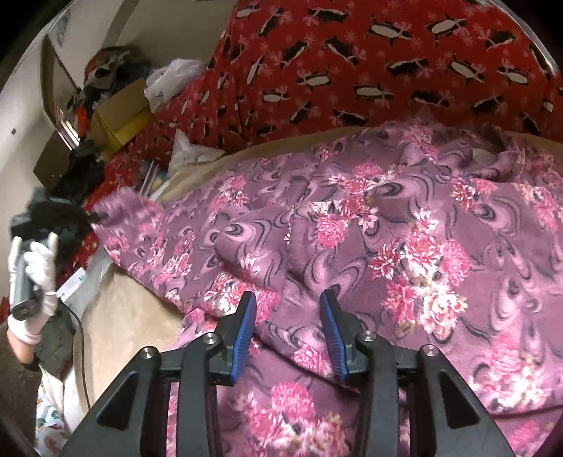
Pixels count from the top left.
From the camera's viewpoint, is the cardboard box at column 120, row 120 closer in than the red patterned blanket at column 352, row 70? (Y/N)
N
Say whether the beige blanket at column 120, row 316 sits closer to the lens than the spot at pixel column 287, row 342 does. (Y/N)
N
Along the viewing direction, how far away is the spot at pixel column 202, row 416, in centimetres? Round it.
4 centimetres
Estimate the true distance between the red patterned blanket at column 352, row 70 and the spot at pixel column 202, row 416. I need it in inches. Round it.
14 inches
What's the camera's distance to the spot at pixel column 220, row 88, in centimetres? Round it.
32 centimetres
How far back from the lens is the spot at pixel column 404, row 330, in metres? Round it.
0.09 metres
